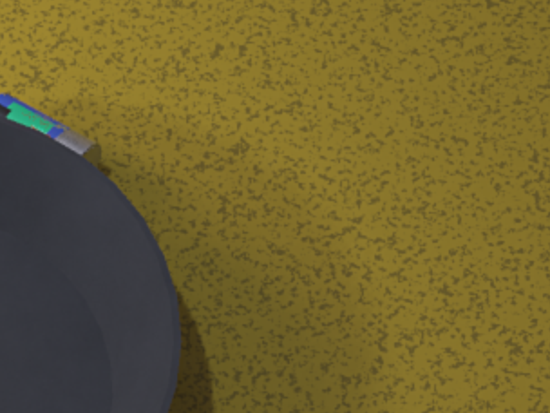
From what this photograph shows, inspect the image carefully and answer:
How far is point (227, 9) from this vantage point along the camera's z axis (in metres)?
1.056

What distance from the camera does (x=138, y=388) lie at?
0.902m

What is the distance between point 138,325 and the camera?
3.013 feet

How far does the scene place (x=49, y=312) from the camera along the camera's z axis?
0.945 metres

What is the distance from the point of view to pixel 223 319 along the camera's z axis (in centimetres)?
95.2
